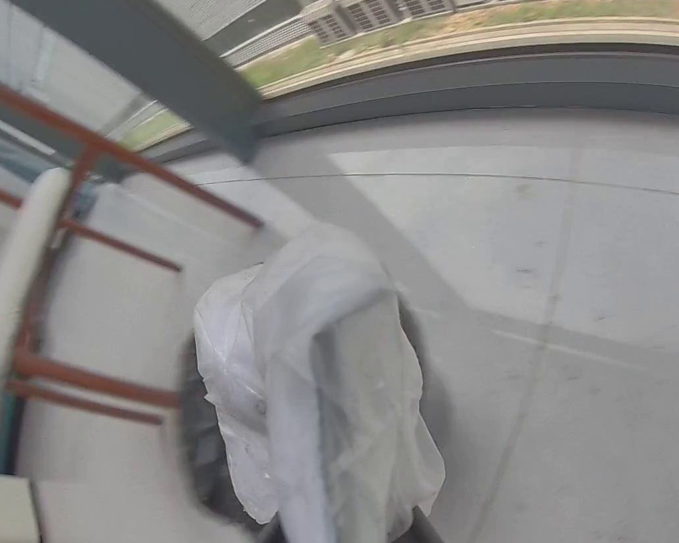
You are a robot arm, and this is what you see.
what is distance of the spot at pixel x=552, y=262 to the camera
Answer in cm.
The spot at pixel x=552, y=262 has a depth from the camera of 38 centimeters.

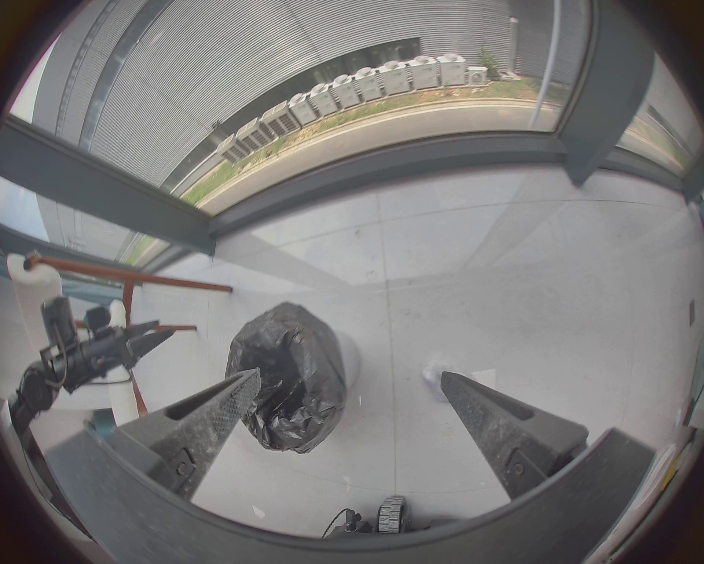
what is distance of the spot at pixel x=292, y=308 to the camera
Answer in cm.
The spot at pixel x=292, y=308 has a depth from the camera of 31 centimeters.

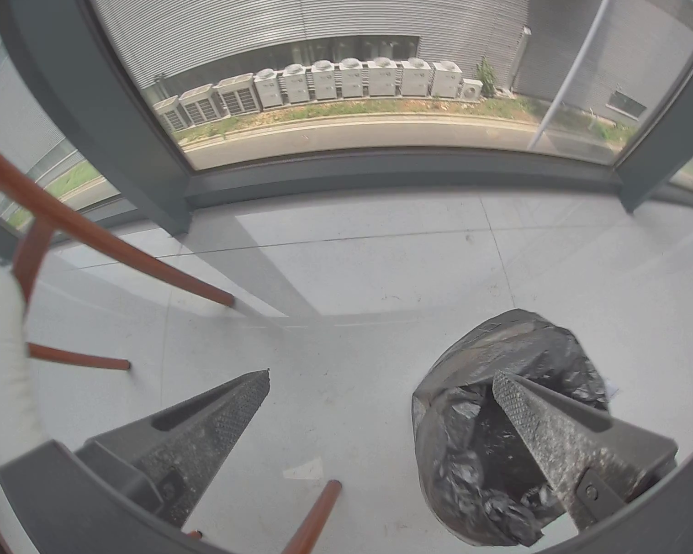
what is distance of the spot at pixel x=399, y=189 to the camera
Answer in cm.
The spot at pixel x=399, y=189 has a depth from the camera of 55 centimeters.

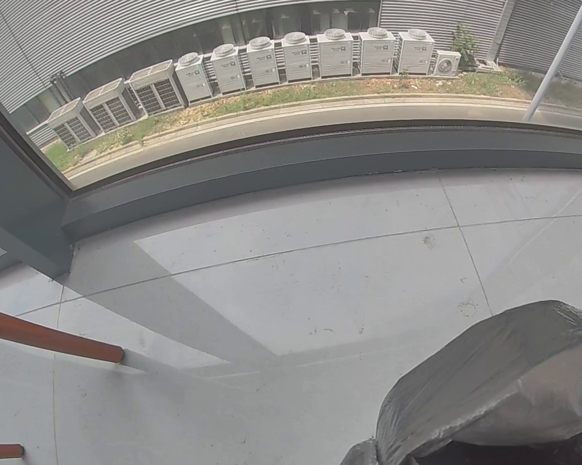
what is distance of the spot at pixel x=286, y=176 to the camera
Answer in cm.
The spot at pixel x=286, y=176 has a depth from the camera of 53 centimeters.

